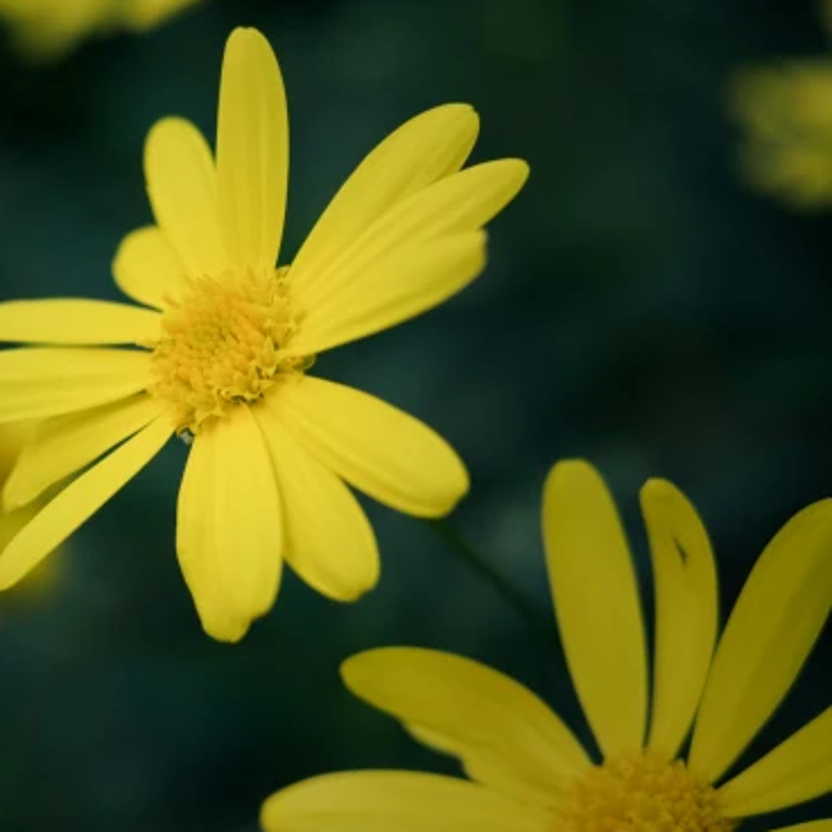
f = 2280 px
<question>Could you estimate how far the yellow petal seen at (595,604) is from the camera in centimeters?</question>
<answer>17.5 cm, roughly.</answer>
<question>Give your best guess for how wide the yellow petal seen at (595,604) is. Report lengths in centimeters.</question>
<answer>Maybe 0.7 cm.</answer>
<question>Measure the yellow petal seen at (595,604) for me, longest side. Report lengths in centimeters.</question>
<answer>It's 2.3 cm long.</answer>
